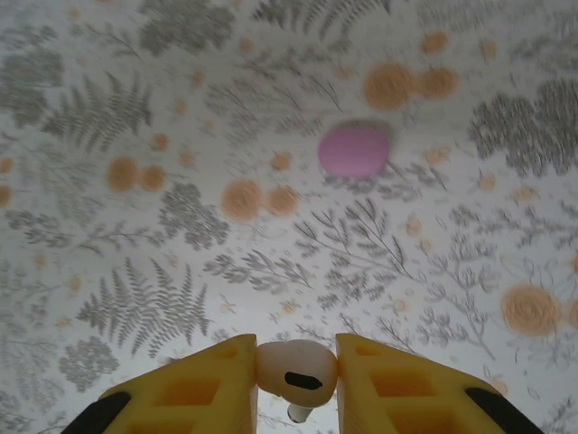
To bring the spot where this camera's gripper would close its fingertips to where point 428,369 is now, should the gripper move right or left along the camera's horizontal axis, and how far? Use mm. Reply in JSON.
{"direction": "right", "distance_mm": 26}

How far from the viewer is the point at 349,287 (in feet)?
1.012

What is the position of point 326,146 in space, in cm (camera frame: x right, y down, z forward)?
(3.0, -6.1, 30.5)

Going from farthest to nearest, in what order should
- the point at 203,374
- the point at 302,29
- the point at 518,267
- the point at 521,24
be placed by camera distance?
the point at 302,29
the point at 521,24
the point at 518,267
the point at 203,374

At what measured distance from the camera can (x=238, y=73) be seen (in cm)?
36.4

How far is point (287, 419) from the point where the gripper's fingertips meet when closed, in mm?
257

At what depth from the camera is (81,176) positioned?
0.401 meters

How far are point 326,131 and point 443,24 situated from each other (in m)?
0.141

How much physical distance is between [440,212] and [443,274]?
51 millimetres

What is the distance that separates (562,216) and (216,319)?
0.307 m

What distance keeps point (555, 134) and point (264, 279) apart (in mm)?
274

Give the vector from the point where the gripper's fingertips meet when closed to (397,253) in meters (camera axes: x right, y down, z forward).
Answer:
(0.090, -0.004, 0.208)

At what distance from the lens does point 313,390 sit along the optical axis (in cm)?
7.9

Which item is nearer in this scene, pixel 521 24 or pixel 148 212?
pixel 521 24

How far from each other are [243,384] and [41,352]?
0.434 metres

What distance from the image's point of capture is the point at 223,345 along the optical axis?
8.3 centimetres

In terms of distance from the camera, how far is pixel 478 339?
0.278 meters

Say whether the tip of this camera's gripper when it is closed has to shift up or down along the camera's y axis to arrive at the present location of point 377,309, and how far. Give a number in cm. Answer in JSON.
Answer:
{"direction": "down", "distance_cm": 4.3}

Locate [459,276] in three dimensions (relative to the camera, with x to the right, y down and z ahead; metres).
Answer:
(0.137, 0.049, 0.287)

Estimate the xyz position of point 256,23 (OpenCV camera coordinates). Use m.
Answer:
(-0.036, -0.201, 0.365)

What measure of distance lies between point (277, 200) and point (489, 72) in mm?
215

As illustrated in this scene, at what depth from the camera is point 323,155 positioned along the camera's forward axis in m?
0.306

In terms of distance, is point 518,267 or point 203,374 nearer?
point 203,374

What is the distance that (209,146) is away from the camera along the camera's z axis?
36.2 cm

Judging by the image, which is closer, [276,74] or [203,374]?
[203,374]

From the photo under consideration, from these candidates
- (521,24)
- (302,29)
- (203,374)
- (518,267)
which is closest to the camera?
(203,374)

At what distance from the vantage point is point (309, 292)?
0.317 metres
